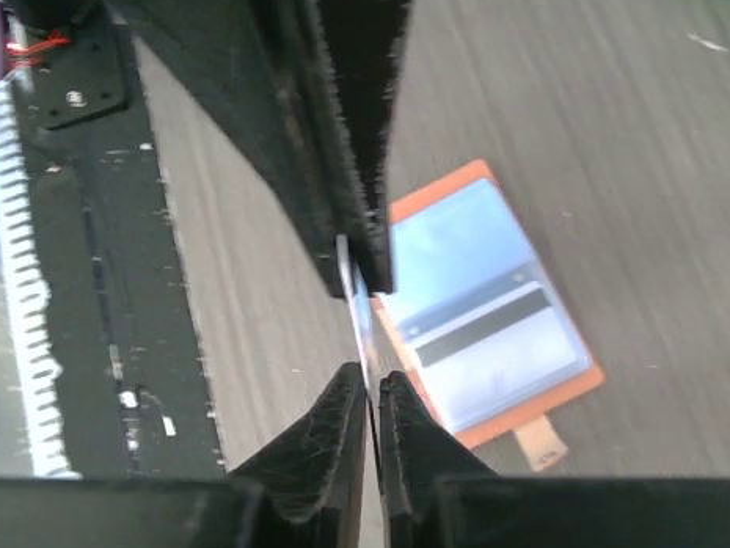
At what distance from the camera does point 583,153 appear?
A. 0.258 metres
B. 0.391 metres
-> B. 0.391 metres
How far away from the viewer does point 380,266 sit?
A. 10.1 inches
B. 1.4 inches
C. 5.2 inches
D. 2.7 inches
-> C. 5.2 inches
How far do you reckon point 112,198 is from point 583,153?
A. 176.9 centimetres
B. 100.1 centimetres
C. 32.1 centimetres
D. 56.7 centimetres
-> C. 32.1 centimetres
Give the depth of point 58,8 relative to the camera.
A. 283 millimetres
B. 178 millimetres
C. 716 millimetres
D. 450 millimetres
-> D. 450 millimetres
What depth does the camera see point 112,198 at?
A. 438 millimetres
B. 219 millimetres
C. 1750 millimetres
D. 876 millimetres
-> A. 438 millimetres
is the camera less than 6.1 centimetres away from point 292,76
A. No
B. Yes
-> A. No
